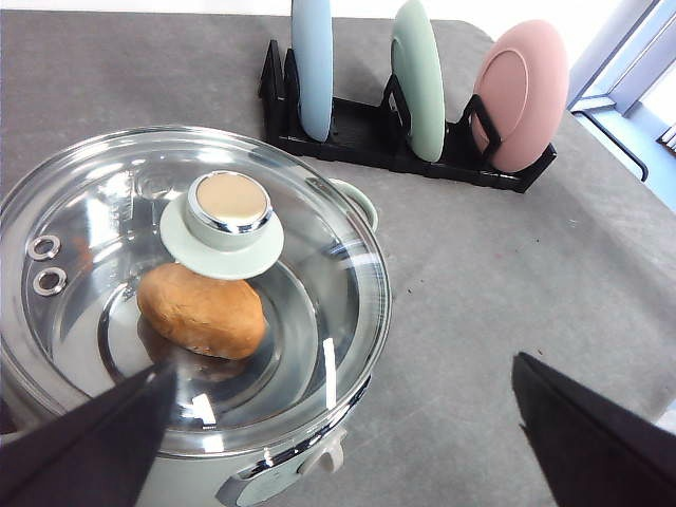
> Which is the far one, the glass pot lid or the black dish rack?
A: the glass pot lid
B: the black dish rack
B: the black dish rack
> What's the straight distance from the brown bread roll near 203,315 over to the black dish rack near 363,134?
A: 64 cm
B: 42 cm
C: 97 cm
B: 42 cm
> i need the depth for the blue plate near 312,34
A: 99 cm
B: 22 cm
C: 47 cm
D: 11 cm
C: 47 cm
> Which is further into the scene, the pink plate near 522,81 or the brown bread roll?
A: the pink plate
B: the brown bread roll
A: the pink plate
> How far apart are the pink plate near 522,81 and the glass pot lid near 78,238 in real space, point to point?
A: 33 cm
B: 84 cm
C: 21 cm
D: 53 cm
D: 53 cm
